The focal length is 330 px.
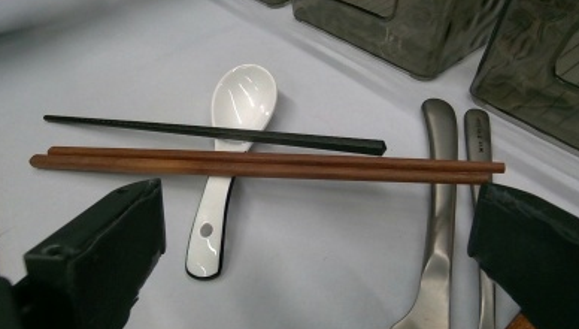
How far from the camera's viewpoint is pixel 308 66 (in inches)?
9.68

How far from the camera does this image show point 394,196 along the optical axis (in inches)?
6.40

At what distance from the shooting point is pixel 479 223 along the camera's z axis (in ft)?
0.268

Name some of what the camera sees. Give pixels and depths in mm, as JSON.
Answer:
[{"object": "metal handle", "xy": [479, 136], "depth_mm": 179}]

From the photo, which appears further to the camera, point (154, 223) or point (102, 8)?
point (102, 8)

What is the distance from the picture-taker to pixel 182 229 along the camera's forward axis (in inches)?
6.38

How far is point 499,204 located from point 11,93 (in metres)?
0.349

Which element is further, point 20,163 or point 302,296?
point 20,163

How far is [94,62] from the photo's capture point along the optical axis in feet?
0.942

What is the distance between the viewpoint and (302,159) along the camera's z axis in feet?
0.501

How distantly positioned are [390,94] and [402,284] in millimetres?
126

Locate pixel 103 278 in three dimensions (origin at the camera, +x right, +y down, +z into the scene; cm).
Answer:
(-3.4, 2.1, 5.9)

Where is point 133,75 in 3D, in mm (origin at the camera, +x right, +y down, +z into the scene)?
(-129, -73, 265)

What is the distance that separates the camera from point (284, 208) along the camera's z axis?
0.164m

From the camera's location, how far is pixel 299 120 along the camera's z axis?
20.7 centimetres

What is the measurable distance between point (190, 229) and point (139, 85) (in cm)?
14.9

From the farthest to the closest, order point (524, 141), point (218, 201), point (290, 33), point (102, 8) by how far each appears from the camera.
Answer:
point (102, 8) → point (290, 33) → point (524, 141) → point (218, 201)

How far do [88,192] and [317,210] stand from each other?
0.132 m
